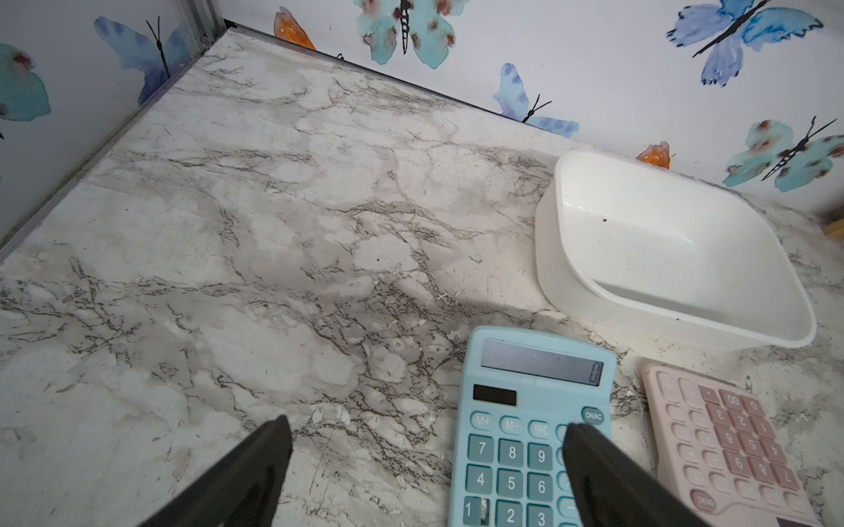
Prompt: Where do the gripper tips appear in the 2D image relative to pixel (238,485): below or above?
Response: above

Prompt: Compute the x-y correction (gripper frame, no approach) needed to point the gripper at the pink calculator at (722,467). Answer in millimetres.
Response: 230 mm right / 145 mm down

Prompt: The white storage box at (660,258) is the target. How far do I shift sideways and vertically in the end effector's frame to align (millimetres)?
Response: 272 mm right / 58 mm down

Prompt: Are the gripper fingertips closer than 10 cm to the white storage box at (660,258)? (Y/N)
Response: N

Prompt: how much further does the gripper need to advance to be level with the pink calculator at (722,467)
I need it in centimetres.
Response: 7.7 cm

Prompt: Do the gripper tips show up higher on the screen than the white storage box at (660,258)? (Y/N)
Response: N

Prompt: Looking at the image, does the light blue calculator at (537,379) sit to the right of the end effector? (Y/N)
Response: Y

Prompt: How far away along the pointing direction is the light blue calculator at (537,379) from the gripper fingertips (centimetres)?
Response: 10.3 cm

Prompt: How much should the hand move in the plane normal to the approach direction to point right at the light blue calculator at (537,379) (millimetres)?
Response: 85 mm right / 84 mm down

